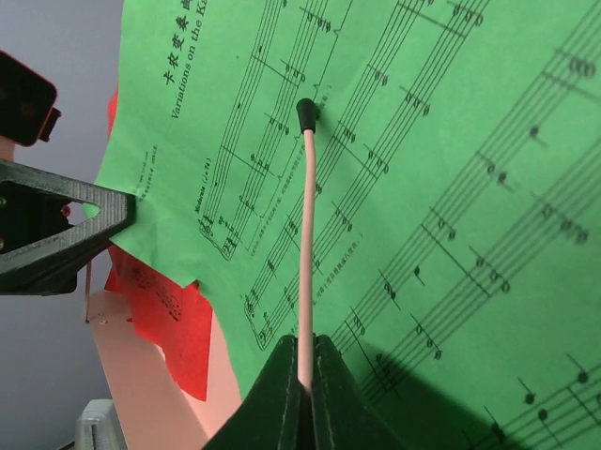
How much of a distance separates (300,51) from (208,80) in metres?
0.044

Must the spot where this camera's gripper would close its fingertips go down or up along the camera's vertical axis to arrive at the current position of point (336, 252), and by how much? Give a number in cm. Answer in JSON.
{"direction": "up", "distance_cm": 2.6}

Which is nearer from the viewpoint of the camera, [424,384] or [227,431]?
[227,431]

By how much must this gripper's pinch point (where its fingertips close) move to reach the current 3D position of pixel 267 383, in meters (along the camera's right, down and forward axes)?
(-0.007, -0.006, -0.029)

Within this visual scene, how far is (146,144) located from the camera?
178 mm

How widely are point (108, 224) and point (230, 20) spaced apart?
0.109m

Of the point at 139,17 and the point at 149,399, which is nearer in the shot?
the point at 139,17

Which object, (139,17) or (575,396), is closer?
(575,396)

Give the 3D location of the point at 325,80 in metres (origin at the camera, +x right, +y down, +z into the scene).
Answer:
(0.009, -0.048, 0.121)

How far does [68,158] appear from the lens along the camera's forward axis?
24.72 inches

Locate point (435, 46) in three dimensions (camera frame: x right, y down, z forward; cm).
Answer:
(3.6, -4.7, 9.5)

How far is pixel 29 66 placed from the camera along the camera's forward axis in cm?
56.2

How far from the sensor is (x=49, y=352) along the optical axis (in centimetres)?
68.4

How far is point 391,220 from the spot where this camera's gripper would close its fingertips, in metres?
0.043

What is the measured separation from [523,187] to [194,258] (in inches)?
5.77

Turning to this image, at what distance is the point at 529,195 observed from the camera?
77mm

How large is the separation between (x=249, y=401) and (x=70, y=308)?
778 mm

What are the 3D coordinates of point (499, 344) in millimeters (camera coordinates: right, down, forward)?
(44, 26, 80)

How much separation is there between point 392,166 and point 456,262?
31 mm

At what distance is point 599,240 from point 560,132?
22 mm

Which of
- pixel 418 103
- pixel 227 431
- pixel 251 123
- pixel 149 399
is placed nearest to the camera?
pixel 227 431

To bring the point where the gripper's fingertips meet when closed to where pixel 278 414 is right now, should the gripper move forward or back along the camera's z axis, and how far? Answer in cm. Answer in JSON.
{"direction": "back", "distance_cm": 3.7}

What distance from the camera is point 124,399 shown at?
0.672ft

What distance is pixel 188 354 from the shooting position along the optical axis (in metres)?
0.200

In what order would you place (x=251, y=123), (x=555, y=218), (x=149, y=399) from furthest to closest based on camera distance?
(x=149, y=399), (x=251, y=123), (x=555, y=218)

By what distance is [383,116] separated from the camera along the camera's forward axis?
4.03 inches

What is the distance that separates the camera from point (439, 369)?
0.089m
